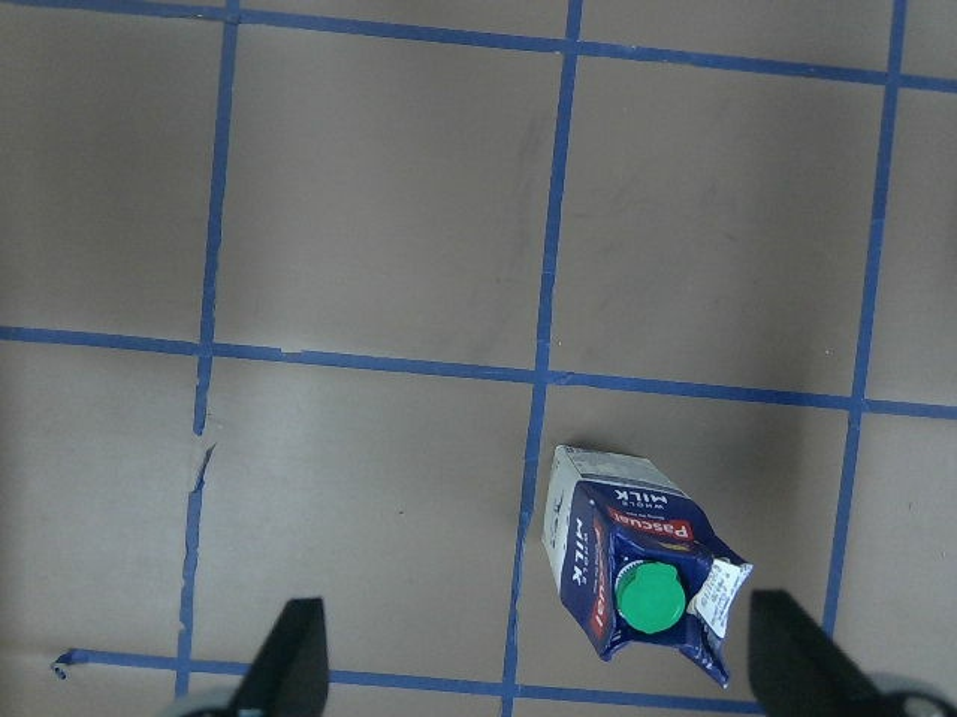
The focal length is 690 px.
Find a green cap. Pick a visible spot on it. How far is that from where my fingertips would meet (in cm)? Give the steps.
Where the fingertips would meet: at (534, 613), depth ≈ 16.0 cm
Green cap: at (649, 593), depth ≈ 32.4 cm
Ahead = object depth − fingertip depth = 32.4 − 16.0 = 16.4 cm
Right of the fingertips ≈ 6.5 cm
Down from the fingertips ≈ 5.3 cm
Distance = √(ahead² + right² + down²) = √(16.4² + 6.5² + 5.3²) = 18.4 cm
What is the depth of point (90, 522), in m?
0.51
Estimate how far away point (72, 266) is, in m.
0.50
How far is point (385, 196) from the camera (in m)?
0.50
